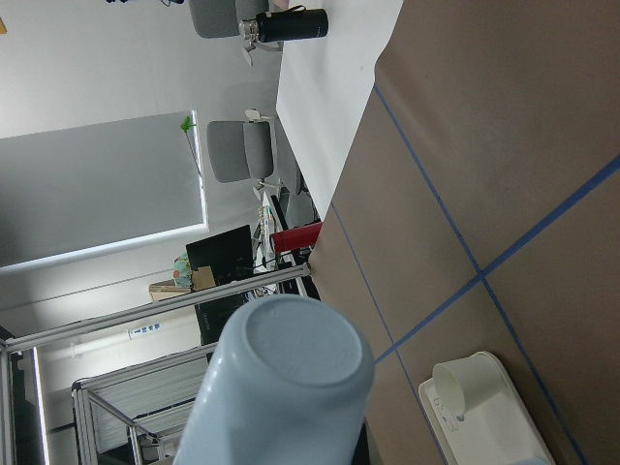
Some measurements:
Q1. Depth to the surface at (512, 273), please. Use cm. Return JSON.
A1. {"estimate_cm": 59.9}

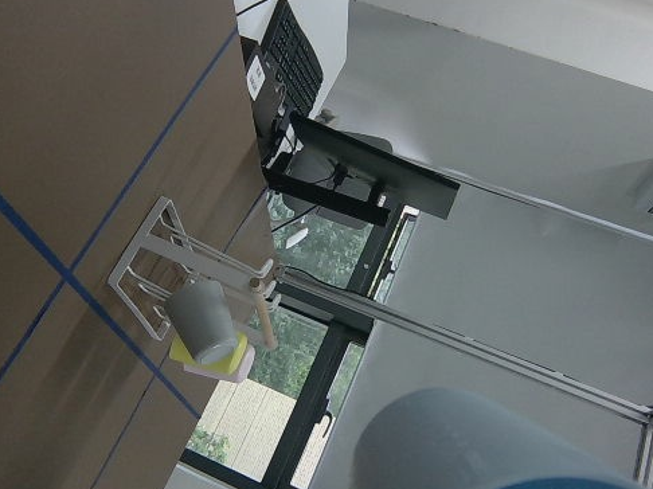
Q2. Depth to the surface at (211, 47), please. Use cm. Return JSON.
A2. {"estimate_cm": 77.9}

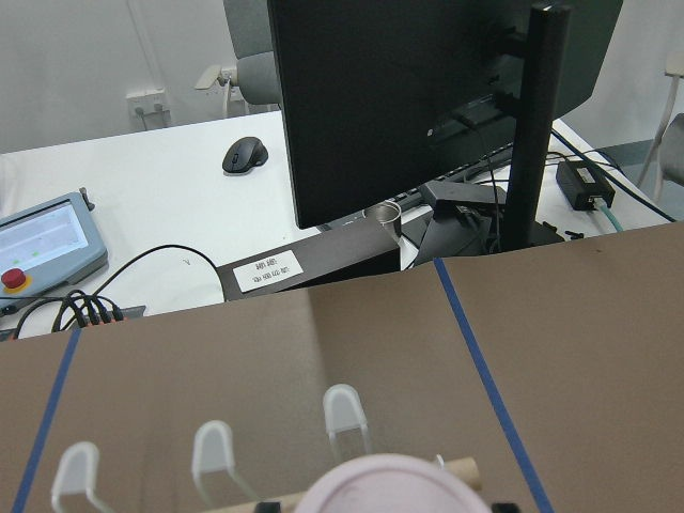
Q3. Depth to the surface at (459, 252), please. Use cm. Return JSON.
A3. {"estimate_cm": 66.5}

